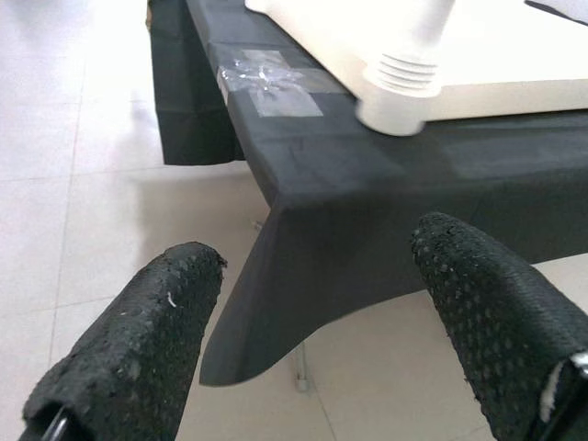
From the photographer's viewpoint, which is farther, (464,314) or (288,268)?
(288,268)

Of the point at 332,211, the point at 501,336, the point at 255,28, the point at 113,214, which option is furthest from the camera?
the point at 113,214

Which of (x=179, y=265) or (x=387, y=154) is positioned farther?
(x=387, y=154)

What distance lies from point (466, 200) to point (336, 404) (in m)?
0.694

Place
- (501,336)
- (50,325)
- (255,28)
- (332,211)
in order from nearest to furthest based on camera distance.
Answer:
(501,336)
(332,211)
(255,28)
(50,325)

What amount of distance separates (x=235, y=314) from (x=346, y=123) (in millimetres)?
183

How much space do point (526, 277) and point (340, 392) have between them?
0.873 metres

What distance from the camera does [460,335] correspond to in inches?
3.08

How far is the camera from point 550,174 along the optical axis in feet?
1.028

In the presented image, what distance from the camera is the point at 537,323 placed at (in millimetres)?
61

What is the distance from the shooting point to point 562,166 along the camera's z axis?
1.053 feet

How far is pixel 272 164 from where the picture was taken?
0.270 metres

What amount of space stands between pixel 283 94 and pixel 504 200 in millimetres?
216

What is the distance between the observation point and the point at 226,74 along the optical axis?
0.373 m

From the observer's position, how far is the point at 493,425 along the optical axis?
0.068 metres

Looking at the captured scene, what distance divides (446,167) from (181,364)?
269 millimetres

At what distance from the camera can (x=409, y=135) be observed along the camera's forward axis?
0.317 m

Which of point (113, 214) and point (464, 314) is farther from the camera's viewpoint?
point (113, 214)

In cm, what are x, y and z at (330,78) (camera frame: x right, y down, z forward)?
(3.3, -15.1, 39.3)

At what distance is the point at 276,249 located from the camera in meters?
0.249

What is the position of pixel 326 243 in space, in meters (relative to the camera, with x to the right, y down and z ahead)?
(0.020, 0.015, 0.266)

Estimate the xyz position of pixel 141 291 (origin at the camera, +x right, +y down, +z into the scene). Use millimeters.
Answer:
(-30, 13, 71)

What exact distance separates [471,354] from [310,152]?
22.7 cm
